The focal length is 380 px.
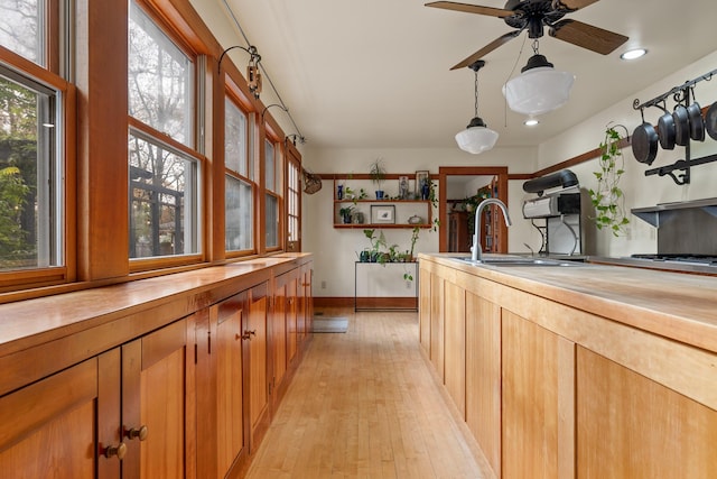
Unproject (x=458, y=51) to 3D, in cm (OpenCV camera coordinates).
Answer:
(78, -146, 294)

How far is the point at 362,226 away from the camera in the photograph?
5953mm

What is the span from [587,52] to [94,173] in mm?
3436

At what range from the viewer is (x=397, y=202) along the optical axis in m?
6.00

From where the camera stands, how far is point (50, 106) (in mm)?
1140

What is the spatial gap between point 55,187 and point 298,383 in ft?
7.16

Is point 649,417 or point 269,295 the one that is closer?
point 649,417

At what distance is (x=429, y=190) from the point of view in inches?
234

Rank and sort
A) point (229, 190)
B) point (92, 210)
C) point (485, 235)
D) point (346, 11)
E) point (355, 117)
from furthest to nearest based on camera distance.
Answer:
point (485, 235)
point (355, 117)
point (229, 190)
point (346, 11)
point (92, 210)

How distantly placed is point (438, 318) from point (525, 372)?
5.05ft

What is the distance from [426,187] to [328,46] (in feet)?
11.2

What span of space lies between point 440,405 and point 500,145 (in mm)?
4639

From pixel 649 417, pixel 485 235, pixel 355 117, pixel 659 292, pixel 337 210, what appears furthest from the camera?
pixel 485 235

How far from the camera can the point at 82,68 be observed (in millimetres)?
1186

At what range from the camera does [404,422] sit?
7.50 feet

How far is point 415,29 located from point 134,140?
1.98 metres

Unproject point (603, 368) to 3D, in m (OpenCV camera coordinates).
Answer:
(0.54, 0.29, 0.84)

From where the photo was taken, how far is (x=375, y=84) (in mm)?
3582

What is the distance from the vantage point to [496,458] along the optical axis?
150 cm

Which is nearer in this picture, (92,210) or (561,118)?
(92,210)

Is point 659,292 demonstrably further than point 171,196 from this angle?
No

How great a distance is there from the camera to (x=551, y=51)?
9.81 ft

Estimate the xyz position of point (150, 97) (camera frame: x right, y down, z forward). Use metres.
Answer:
(-0.99, -0.68, 1.80)
